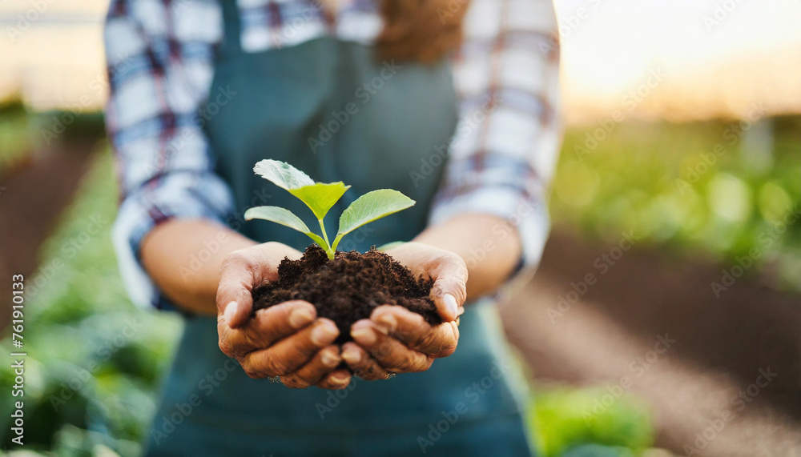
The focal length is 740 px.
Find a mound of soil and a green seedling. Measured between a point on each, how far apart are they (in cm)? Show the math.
Mound of soil: pixel (348, 287), depth ≈ 50.2 cm
Green seedling: pixel (324, 202), depth ≈ 54.7 cm
Offset in the image plane ≈ 6.3 cm
Depth offset = 54.7 - 50.2 = 4.5 cm
Distance = √(offset in the image plane² + depth offset²) = √(6.3² + 4.5²) = 7.7 cm
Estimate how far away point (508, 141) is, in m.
0.755
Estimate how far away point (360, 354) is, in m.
0.458
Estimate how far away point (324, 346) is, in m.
0.457
